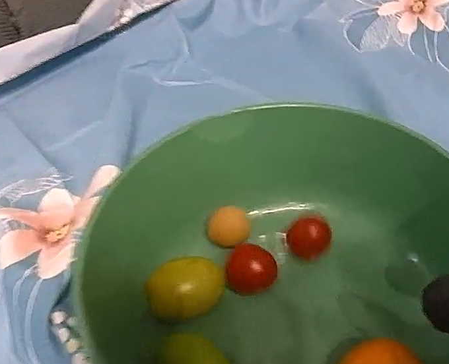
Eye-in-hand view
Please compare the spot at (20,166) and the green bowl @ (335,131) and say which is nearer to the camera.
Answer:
the green bowl @ (335,131)
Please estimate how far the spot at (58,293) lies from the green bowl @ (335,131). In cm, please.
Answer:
19 centimetres
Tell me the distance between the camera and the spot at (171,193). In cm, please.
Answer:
23 centimetres
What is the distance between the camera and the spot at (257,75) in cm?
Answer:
45 centimetres
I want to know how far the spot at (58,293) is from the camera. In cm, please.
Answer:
20 centimetres
